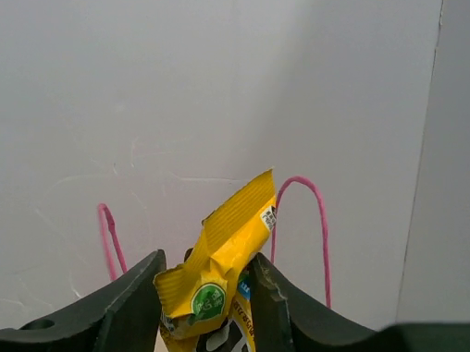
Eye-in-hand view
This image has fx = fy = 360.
Input: Find: distance between gripper tips and the held yellow packet near (221, 234). Measure in inches. Answer in JSON.
Output: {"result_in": 0.9}
